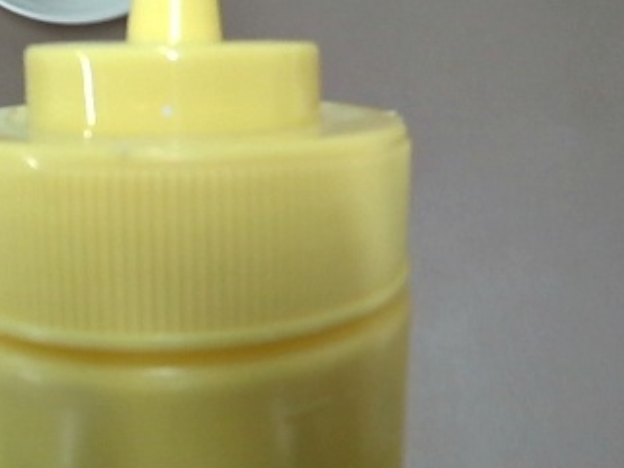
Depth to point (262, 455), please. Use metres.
0.076 metres
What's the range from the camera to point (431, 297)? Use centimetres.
45.9 centimetres
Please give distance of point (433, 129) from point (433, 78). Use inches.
1.3 inches
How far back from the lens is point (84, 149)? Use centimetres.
6.7 centimetres
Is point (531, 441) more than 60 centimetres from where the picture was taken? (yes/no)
No
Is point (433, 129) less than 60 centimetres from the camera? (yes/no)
Yes
